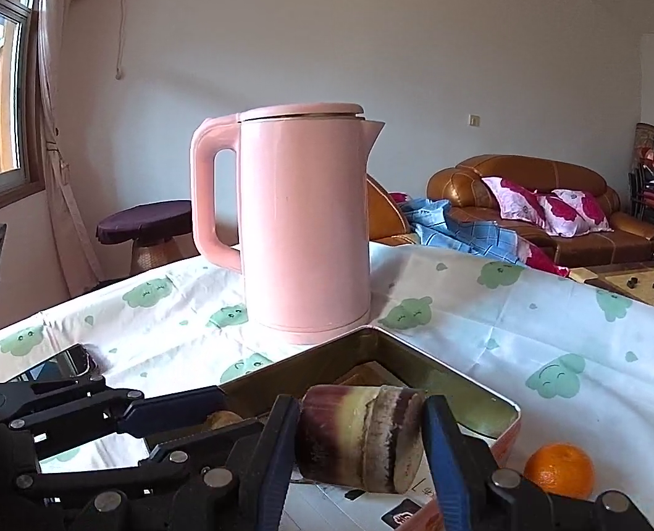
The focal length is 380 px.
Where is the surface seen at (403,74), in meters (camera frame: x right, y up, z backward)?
(0.511, 1.375, -2.421)

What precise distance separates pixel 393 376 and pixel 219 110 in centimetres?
231.0

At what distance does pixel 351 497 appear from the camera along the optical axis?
198 millimetres

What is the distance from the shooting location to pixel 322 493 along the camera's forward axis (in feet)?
0.662

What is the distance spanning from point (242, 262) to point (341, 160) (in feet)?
0.503

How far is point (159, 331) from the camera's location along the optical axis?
1.302 ft

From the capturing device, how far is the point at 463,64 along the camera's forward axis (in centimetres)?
248.6

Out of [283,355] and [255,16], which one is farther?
[255,16]

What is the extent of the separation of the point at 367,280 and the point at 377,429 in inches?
11.94

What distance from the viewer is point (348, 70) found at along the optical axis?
2.322m

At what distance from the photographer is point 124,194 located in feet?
7.132

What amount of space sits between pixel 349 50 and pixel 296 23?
413mm

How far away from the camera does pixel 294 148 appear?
0.317 metres

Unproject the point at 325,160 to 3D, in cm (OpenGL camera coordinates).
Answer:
(-0.3, 9.2, -32.4)

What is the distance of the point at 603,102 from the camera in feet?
9.422

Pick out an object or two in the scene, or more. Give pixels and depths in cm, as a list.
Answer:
- pink electric kettle (302, 222): 34.0 cm

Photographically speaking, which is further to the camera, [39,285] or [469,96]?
[469,96]

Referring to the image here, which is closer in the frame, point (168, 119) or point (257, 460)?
point (257, 460)
